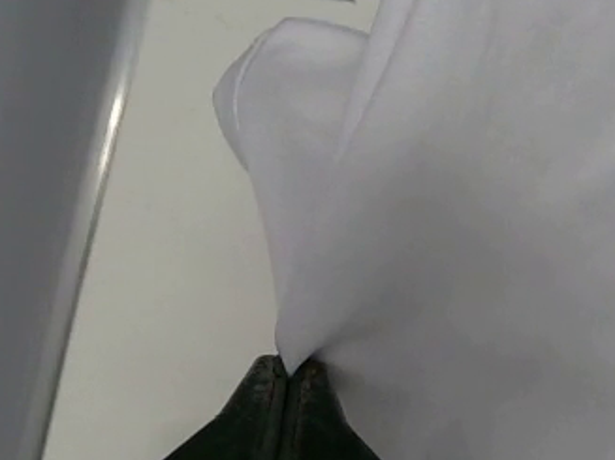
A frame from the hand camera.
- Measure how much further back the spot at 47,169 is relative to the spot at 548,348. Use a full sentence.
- The depth gap between the spot at 548,348 and the farther spot at 47,169 is 111mm.
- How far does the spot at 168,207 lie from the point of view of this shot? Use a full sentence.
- The spot at 168,207 lies at roughly 282mm from the camera.
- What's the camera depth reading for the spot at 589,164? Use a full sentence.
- The estimated depth of the spot at 589,164 from the camera is 195mm.
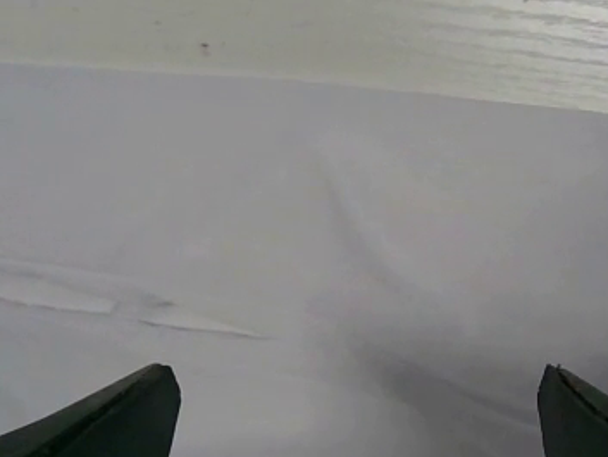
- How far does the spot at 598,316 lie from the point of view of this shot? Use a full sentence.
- The spot at 598,316 lies at roughly 193mm from the camera.
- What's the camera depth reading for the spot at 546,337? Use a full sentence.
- The estimated depth of the spot at 546,337 from the camera is 202mm.
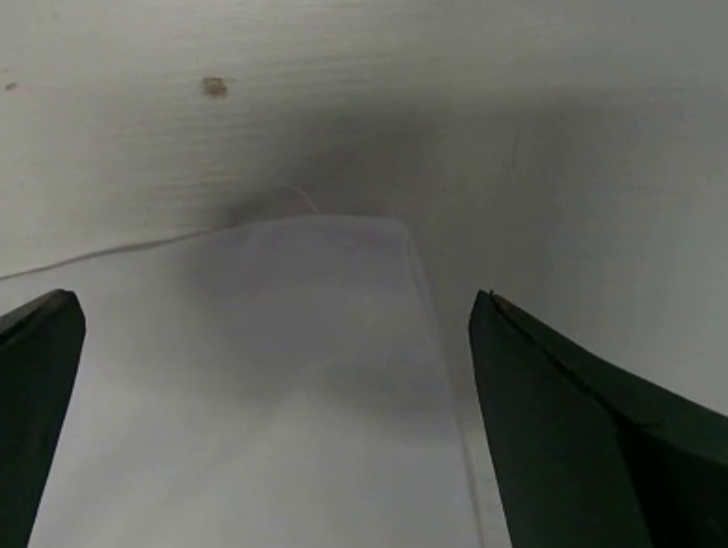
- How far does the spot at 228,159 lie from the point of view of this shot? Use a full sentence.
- The spot at 228,159 lies at roughly 186mm from the camera.
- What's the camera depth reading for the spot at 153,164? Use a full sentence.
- The estimated depth of the spot at 153,164 from the camera is 189mm.
